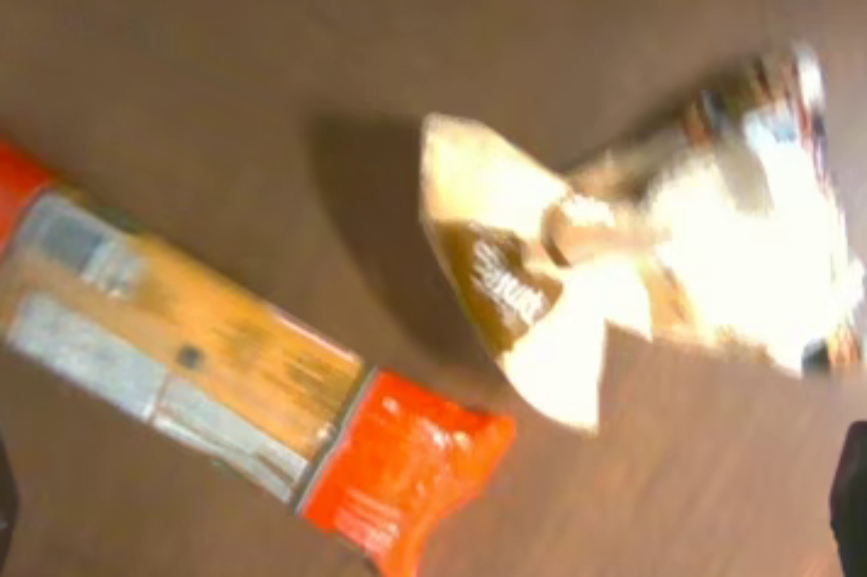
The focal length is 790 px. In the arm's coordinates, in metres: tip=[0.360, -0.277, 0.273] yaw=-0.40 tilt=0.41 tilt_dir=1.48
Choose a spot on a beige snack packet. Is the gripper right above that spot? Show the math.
Beige snack packet: at (678, 247)
Spot straight below the gripper: (506, 242)
Offset right in the picture: about 0.070 m
Offset up in the picture: about -0.005 m
Picture right, in the arm's axes = (cos(yaw), sin(yaw)) = (cos(-0.40), sin(-0.40)) = (0.921, -0.389)
Picture up, in the arm's axes = (-sin(yaw), cos(yaw)) = (0.389, 0.921)
Move = offset right * picture right + offset up * picture up = 0.070 * (0.921, -0.389) + (-0.005) * (0.389, 0.921) = (0.063, -0.032) m
New position = tip + move = (0.360, -0.277) + (0.063, -0.032) = (0.423, -0.309) m
Length of the move = sqrt(0.063^2 + (-0.032)^2) = 0.071 m
Lined up (within 0.02 m)? 0.071 >= 0.02, so no
